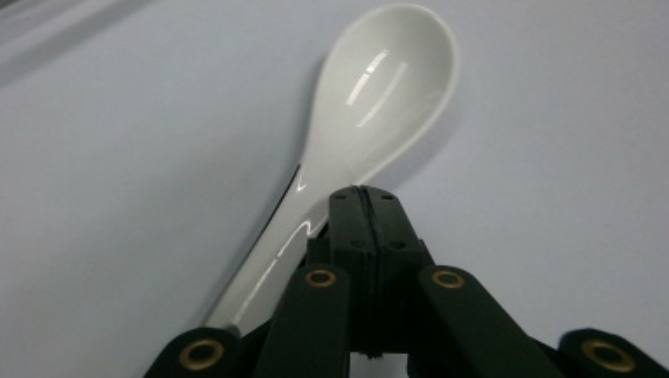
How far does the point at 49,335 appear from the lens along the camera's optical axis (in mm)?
101

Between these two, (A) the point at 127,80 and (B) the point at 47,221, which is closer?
(B) the point at 47,221

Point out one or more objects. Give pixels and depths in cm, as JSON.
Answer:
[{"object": "spoon", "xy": [376, 82], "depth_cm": 12.9}]

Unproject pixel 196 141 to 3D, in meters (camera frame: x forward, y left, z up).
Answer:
(0.127, 0.047, 0.016)

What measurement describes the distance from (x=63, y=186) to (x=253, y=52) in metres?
0.08

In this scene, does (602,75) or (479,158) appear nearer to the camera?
(479,158)

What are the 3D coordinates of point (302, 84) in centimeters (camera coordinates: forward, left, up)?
(12.9, 1.1, 3.6)

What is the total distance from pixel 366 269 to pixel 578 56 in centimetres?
14.5

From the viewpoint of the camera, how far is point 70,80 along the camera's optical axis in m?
0.13

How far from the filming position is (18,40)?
135mm

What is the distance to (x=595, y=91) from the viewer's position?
153 millimetres

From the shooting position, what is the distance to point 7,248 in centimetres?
10.8

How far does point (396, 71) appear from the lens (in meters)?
0.13

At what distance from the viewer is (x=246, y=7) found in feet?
0.49

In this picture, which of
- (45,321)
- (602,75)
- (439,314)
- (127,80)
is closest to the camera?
(439,314)

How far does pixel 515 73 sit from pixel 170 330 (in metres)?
0.15

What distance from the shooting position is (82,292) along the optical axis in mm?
106

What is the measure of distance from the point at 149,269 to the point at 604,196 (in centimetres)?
15.5
